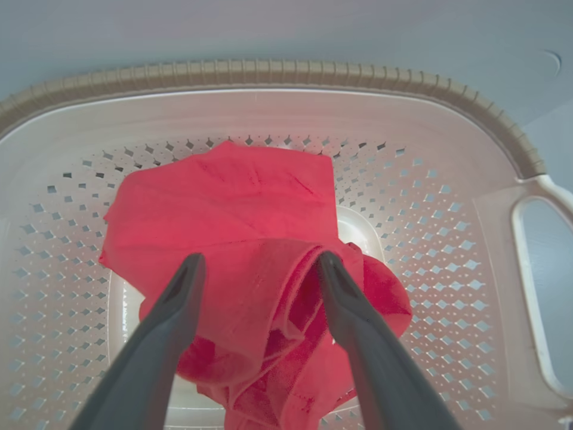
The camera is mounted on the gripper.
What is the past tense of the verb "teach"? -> It is "taught".
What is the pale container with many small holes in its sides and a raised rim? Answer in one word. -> Basket
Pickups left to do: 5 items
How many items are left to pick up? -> There are 5 items left to pick up.
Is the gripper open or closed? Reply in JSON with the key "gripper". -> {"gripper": "open"}
How far do you reckon the basket near (443, 238) is from the spot at pixel (127, 298)? -> 21.9 cm
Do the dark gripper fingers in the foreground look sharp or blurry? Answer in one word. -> Blurry
Less than 13 cm between the lens and the basket near (443, 238)? -> no
Say which is more distant from the camera: the spot at pixel (452, 243) or the spot at pixel (127, 298). -> the spot at pixel (127, 298)
